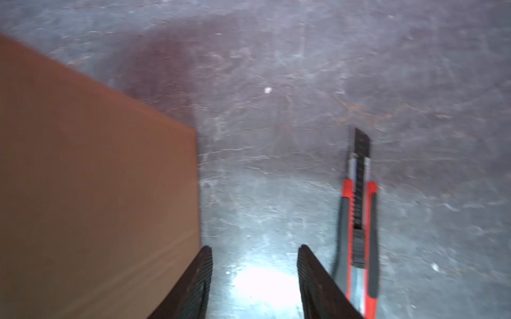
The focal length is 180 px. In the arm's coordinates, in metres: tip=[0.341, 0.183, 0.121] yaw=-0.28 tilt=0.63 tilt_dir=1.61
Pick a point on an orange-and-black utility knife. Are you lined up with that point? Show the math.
Orange-and-black utility knife: pixel (355, 274)
Where the gripper would land if lowered vertically: (272, 216)
Error right in the picture ≈ 0.079 m
Error up in the picture ≈ -0.045 m
Picture right, in the arm's axes = (cos(yaw), sin(yaw)) = (cos(-0.28), sin(-0.28)) = (0.961, -0.276)
Picture up, in the arm's axes = (-sin(yaw), cos(yaw)) = (0.276, 0.961)
Move = error right * picture right + error up * picture up = 0.079 * (0.961, -0.276) + (-0.045) * (0.276, 0.961) = (0.063, -0.065) m
Target = tip + move = (0.341, 0.183) + (0.063, -0.065) = (0.404, 0.118) m
Distance to move = sqrt(0.063^2 + (-0.065)^2) = 0.091 m
Lined up (within 0.02 m)? 0.091 >= 0.02, so no
